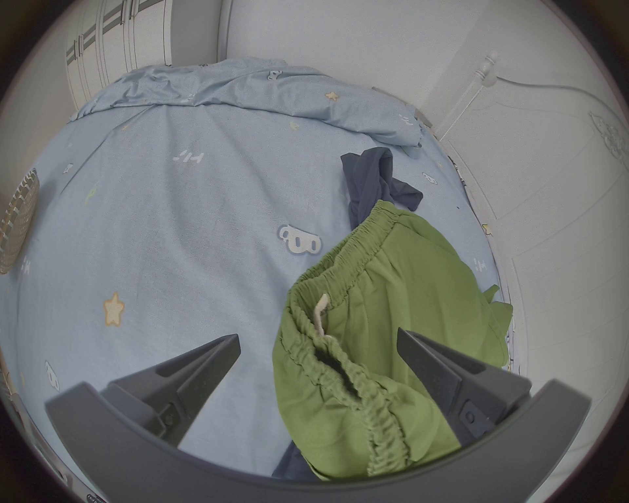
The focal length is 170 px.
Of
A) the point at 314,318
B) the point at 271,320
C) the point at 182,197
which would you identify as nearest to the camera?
the point at 314,318

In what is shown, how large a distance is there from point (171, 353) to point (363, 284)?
191 mm

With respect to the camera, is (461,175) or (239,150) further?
(461,175)

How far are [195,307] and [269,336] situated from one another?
7.7cm

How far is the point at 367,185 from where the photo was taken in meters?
0.205

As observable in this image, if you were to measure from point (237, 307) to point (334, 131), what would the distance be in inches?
16.11

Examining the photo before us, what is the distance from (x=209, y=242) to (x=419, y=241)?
231mm

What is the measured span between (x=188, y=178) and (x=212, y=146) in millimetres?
83

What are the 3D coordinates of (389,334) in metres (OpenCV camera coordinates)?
(0.061, 0.066, 0.122)

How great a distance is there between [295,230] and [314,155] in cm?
16.7

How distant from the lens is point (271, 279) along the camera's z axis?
17.1 cm

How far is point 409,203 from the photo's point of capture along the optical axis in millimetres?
271

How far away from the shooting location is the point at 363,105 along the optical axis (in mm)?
342

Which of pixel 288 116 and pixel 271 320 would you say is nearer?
pixel 271 320

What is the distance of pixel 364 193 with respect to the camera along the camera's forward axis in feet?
0.678

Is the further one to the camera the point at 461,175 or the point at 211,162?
the point at 461,175

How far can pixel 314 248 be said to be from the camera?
200mm

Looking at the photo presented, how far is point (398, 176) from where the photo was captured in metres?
0.330

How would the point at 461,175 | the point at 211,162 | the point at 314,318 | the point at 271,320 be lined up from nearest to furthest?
the point at 314,318, the point at 271,320, the point at 211,162, the point at 461,175

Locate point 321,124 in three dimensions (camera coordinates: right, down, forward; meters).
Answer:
(0.019, -0.304, 0.349)

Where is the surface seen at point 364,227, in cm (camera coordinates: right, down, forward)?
(5.1, -2.4, 16.6)

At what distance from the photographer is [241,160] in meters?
0.232

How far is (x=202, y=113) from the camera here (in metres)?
0.274
